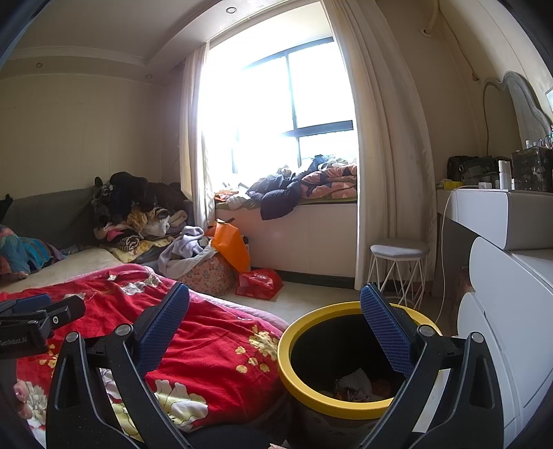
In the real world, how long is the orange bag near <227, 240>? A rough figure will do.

0.4 meters.

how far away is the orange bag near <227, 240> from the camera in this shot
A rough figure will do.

1.6 meters.

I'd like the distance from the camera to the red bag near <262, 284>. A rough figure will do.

1.6 meters.

